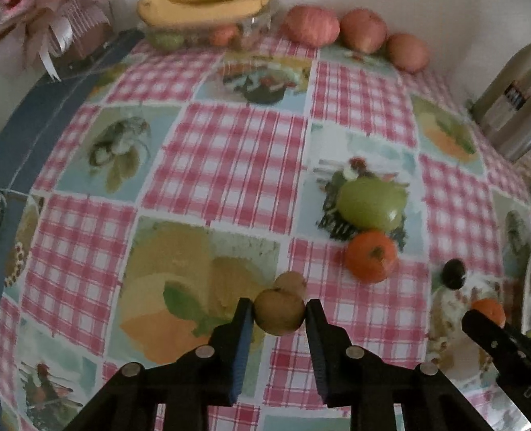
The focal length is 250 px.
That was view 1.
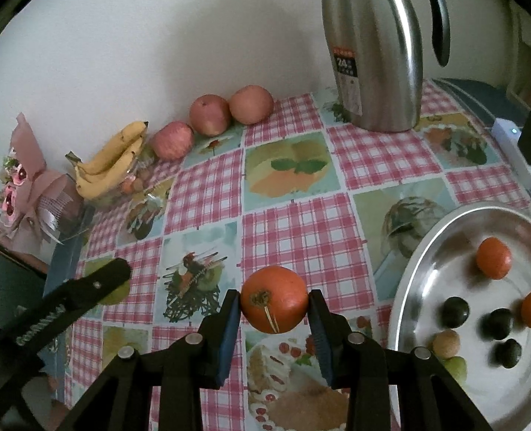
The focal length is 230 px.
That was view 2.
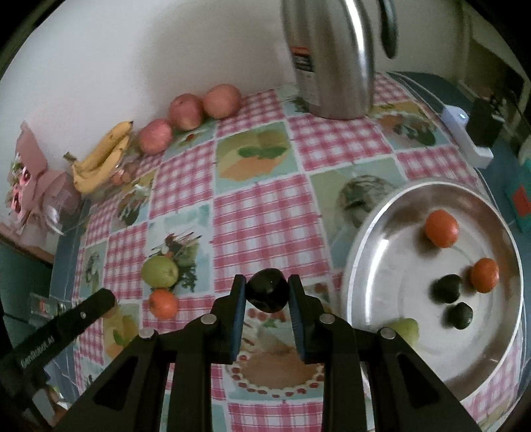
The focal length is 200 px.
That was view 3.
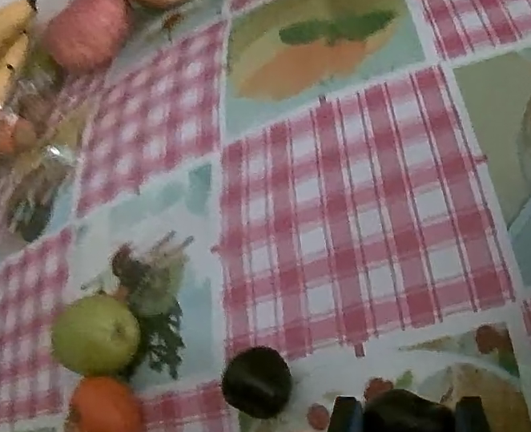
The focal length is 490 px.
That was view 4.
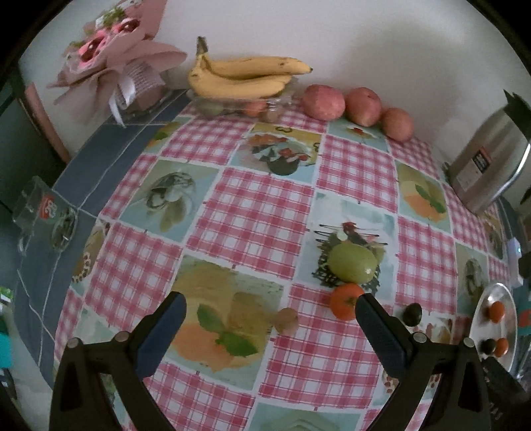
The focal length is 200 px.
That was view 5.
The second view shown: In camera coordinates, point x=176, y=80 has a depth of 352 millimetres.
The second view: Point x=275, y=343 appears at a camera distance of 176 millimetres.
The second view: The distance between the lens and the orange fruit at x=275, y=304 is 98 millimetres.
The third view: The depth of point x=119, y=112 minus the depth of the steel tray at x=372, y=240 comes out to 163 millimetres.
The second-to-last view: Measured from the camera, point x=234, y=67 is 296 millimetres away.
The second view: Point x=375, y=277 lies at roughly 178 millimetres from the camera.
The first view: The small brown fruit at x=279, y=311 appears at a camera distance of 110 millimetres.
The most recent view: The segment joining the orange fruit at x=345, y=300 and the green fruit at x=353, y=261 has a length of 37 millimetres.
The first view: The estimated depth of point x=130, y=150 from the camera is 208 millimetres.
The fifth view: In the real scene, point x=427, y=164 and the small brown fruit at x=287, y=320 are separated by 387 millimetres, point to point.
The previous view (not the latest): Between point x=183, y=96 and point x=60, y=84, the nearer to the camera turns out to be point x=183, y=96.
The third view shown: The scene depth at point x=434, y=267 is 150 millimetres.
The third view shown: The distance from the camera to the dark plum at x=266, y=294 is 109 millimetres.
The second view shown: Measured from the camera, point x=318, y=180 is 254 millimetres away.
